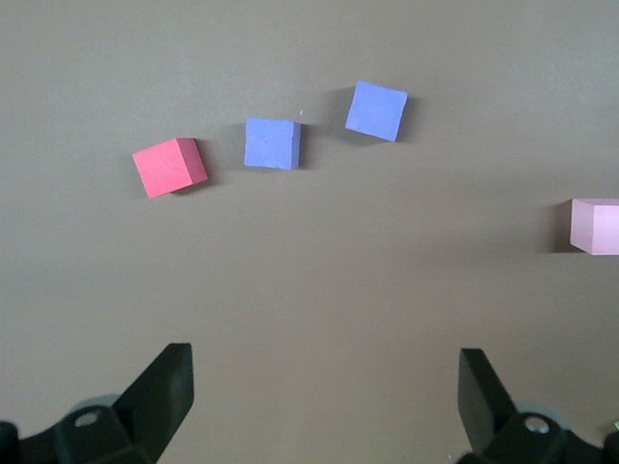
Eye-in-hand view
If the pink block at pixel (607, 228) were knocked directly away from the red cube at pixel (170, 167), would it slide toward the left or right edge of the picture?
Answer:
Right.
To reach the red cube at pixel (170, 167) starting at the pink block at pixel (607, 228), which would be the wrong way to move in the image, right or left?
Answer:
Right.
